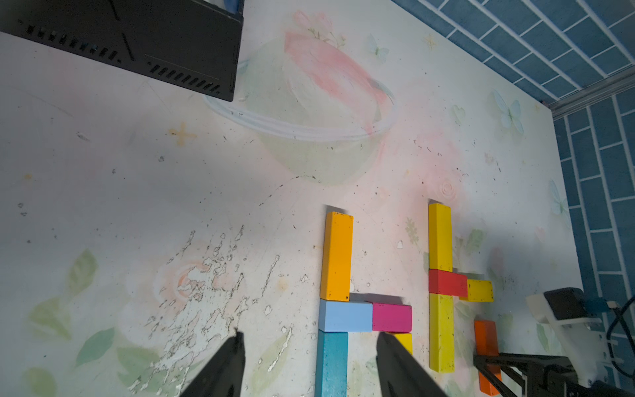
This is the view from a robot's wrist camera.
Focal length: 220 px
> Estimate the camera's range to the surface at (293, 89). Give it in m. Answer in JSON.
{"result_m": 0.273}
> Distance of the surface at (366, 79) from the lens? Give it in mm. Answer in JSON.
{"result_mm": 328}
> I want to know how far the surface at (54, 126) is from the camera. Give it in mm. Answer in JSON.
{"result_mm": 178}
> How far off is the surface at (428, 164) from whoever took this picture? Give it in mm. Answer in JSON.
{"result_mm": 351}
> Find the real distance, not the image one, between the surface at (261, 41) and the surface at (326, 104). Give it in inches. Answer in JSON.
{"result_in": 4.1}
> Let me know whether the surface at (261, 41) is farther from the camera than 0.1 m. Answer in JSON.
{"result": true}
